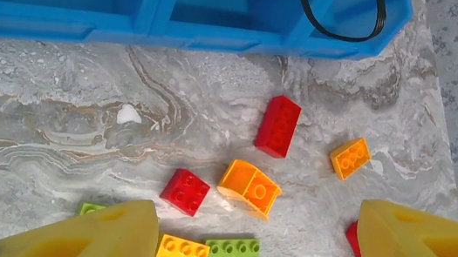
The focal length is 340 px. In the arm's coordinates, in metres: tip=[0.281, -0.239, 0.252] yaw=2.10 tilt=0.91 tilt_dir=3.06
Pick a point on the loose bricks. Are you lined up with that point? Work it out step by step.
Loose bricks: pixel (277, 125)
Where the gripper would land if lowered vertically: (87, 191)
Gap right in the picture ~ 0.181 m
Gap up in the picture ~ 0.068 m
Picture right, in the arm's axes = (cos(yaw), sin(yaw)) = (cos(2.10), sin(2.10)) = (-0.505, 0.863)
Picture up, in the arm's axes = (-sin(yaw), cos(yaw)) = (-0.863, -0.505)
Move = gap right * picture right + gap up * picture up = 0.181 * (-0.505, 0.863) + 0.068 * (-0.863, -0.505) = (-0.150, 0.122) m
Target = tip + move = (0.281, -0.239) + (-0.150, 0.122) = (0.131, -0.117) m
Length of the move = sqrt((-0.150)**2 + 0.122**2) = 0.193 m
Lined up (within 0.02 m)? 0.193 >= 0.02, so no
